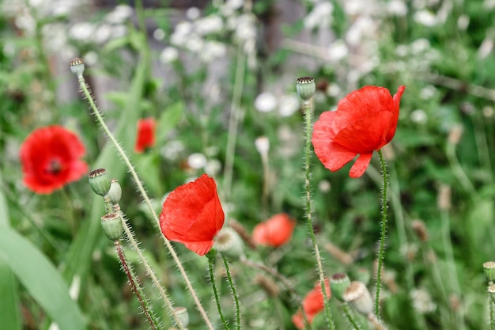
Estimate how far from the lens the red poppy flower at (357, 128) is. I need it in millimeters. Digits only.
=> 528
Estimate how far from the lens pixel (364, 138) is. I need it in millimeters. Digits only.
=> 531
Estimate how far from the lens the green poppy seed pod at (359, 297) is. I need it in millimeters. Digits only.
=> 502
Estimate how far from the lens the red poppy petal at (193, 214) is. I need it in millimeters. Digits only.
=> 514
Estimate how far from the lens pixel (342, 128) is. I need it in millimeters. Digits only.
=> 542
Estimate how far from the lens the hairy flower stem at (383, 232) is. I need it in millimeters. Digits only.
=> 545
